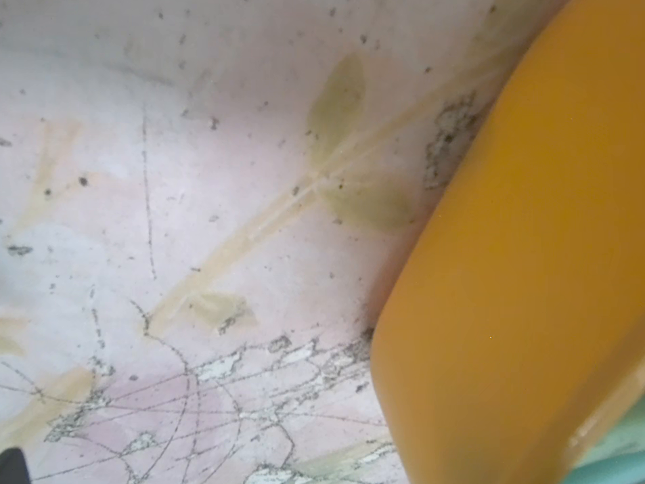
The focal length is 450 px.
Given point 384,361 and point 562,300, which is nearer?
point 562,300

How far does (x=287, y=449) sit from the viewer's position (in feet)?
0.557

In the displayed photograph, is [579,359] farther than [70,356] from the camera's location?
No

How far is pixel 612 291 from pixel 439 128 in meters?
0.057

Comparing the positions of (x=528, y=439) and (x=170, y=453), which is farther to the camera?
(x=170, y=453)

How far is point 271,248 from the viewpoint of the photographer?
0.121 metres

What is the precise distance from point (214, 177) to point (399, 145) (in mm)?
47

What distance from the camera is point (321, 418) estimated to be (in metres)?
0.166

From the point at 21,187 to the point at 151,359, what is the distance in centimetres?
5.9

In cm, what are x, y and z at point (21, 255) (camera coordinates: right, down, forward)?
(-7.1, 0.3, 9.8)

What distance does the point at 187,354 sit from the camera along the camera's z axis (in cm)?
13.1

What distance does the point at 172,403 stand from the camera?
0.457 ft

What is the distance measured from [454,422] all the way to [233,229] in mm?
63

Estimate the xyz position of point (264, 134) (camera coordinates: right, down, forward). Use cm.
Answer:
(-1.4, -2.3, 10.3)

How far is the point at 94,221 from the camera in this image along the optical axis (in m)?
0.100

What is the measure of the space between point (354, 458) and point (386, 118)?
130 mm

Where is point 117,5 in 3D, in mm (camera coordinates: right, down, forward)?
(-39, -42, 80)

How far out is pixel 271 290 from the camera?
0.128 metres

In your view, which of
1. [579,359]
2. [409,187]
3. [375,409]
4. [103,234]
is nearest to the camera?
[579,359]

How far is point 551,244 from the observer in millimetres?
85

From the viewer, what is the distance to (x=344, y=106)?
106 millimetres

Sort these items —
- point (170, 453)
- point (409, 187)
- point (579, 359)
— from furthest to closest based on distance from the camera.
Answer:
point (170, 453) → point (409, 187) → point (579, 359)
